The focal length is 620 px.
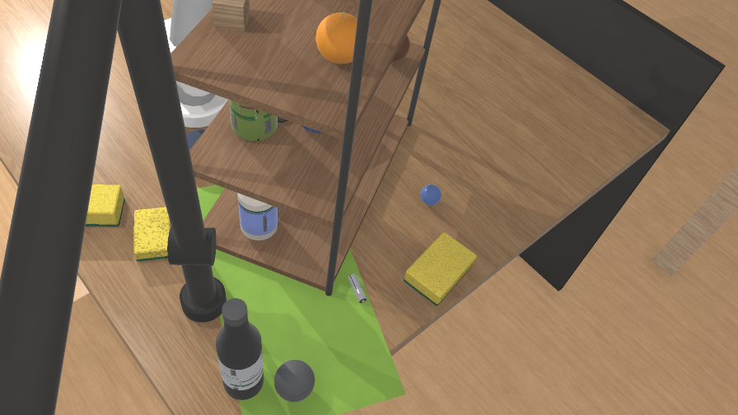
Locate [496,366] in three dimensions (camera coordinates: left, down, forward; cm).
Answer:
(-36.5, 45.7, 177.8)

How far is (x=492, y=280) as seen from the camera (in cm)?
195.1

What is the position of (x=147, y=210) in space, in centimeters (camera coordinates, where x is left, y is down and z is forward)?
(38.1, 0.5, 106.6)

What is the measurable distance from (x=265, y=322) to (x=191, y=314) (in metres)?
0.12

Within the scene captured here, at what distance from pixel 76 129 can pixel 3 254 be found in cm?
168.9

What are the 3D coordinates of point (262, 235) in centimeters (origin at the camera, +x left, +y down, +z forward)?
(18.2, 4.7, 105.9)

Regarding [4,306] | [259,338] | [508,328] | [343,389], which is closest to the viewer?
[4,306]

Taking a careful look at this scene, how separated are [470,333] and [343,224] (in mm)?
869

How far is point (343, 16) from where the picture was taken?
30.00 inches

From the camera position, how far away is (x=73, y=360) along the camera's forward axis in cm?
165.1

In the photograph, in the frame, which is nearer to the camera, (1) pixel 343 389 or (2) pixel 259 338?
(2) pixel 259 338

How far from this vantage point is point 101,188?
1.07 m

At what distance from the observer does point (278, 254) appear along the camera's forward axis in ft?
3.47

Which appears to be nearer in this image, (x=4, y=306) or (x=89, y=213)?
(x=4, y=306)

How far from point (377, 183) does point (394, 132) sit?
0.14 metres

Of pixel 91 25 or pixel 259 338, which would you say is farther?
pixel 259 338

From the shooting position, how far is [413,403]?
168.6cm

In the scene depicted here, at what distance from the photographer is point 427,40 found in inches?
44.17

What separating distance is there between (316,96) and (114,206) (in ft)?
1.58

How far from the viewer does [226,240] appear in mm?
1062

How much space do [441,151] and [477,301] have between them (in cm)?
77.2

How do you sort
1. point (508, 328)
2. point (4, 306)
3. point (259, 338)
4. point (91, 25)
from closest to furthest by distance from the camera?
1. point (4, 306)
2. point (91, 25)
3. point (259, 338)
4. point (508, 328)

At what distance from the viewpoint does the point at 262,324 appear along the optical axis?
0.99 meters
